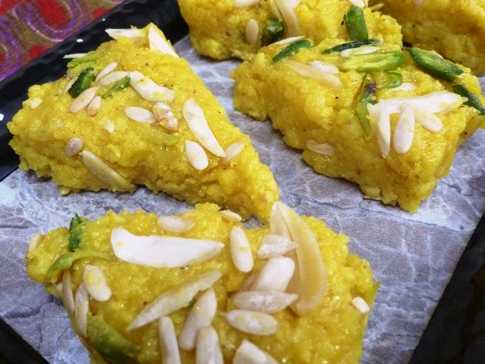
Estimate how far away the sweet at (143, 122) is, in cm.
13.9
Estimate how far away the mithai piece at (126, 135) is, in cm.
13.9
